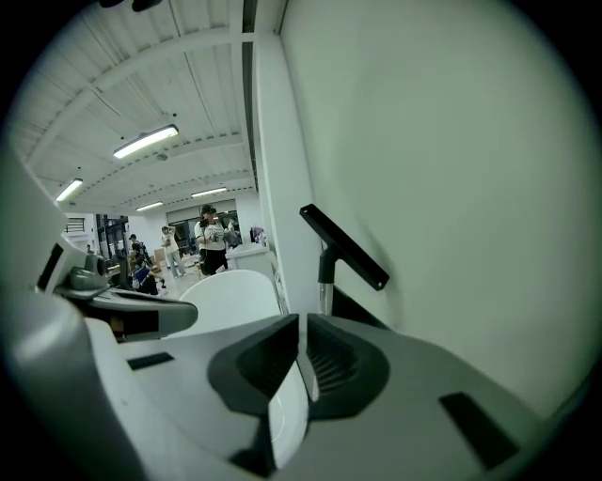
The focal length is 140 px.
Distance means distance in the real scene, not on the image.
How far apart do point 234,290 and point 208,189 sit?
4.408 metres

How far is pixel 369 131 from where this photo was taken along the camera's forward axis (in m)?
0.252

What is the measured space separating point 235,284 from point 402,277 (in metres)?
1.166

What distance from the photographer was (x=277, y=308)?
2.446 ft

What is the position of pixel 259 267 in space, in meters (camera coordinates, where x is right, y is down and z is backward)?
(-0.493, 0.307, -1.604)

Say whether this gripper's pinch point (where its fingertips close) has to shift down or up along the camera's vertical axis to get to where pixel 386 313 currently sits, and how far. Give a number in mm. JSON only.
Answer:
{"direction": "down", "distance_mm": 125}

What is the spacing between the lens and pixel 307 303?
0.656 m

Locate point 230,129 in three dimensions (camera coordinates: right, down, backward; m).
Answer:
(-1.256, -2.004, -1.985)

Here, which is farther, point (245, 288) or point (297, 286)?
point (245, 288)

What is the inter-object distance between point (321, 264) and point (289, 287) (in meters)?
0.372

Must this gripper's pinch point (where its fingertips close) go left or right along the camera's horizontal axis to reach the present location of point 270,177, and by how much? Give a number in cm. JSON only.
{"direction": "left", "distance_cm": 12.8}

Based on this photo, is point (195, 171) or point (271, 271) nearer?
point (271, 271)

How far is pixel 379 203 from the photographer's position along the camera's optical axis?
28.2 centimetres

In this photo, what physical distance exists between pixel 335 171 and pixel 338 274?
1.210 ft

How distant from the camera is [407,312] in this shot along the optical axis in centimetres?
23.6

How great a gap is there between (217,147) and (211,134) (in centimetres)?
26.2

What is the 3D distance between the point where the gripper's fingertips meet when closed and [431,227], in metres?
0.241

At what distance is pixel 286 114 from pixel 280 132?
0.420 feet

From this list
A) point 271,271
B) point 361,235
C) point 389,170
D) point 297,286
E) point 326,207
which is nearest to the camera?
point 389,170

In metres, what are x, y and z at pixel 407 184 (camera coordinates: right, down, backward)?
(0.189, -0.101, -0.207)

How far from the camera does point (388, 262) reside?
0.283 metres

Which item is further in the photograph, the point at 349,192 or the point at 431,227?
the point at 349,192

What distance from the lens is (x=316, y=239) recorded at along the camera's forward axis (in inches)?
25.38

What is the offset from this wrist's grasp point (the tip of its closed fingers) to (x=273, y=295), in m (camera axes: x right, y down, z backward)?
(-0.176, 0.303, -0.775)

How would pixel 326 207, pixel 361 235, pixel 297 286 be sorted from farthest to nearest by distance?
pixel 297 286 > pixel 326 207 > pixel 361 235

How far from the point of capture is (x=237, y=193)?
5068 millimetres

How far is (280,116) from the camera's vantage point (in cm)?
56.5
